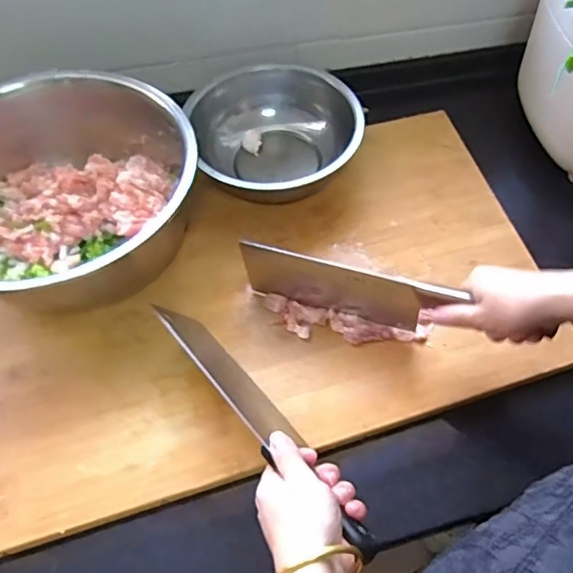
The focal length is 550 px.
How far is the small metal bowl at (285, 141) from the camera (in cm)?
66.4
